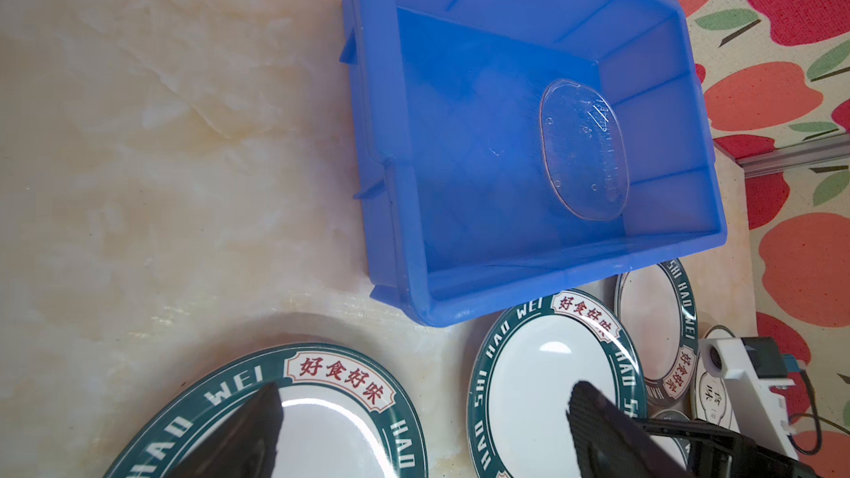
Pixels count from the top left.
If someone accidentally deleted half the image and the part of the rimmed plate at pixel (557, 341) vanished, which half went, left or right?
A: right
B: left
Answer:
A
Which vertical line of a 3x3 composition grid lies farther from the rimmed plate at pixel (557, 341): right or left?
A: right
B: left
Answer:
B
